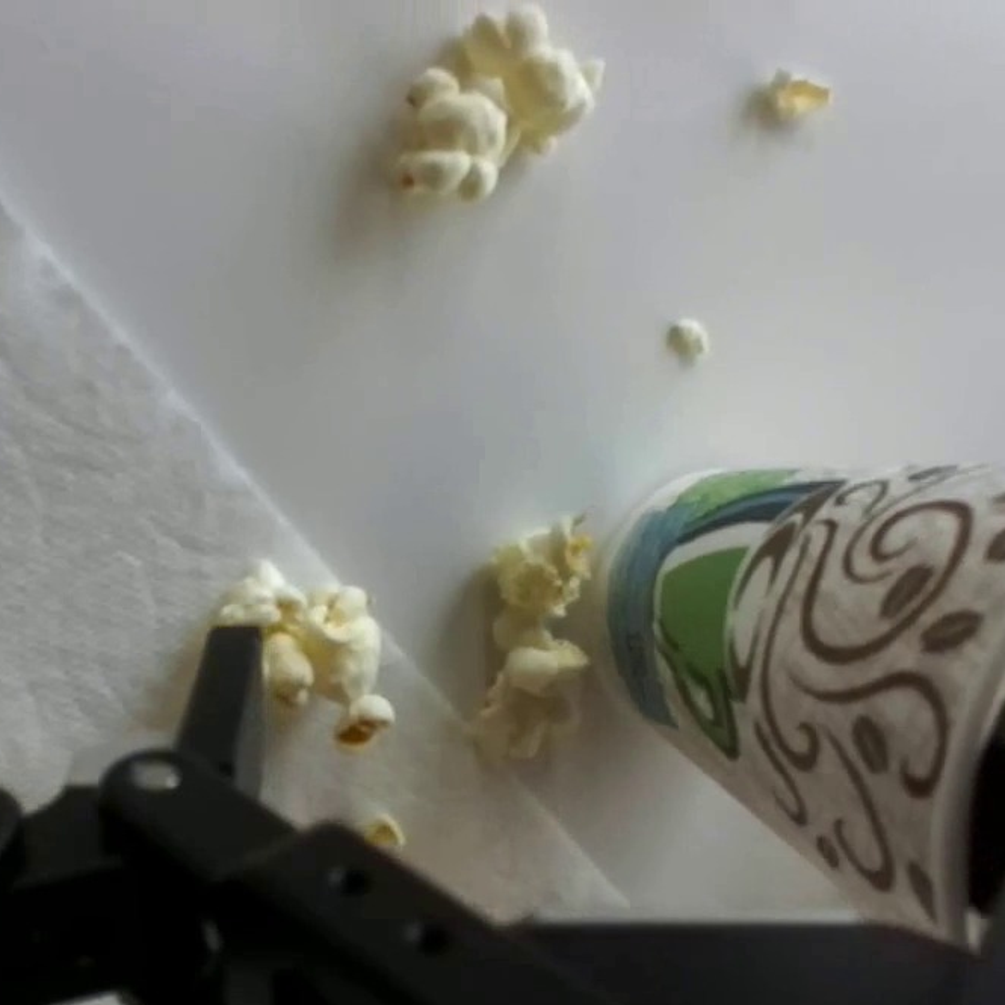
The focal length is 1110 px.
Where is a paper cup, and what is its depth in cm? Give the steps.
Location: (819, 606)
Endpoints: (940, 466), (964, 925)
Apparent span = √((964 - 940)² + (925 - 466)²) = 460 px
Actual span ≈ 6.7 cm
Distance from the camera = focal length · actual span / apparent span = 1110 · 6.7 / 460 = 16.2 cm
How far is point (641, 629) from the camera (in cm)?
21.6
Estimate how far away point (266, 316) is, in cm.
19.2
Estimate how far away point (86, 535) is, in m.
0.184
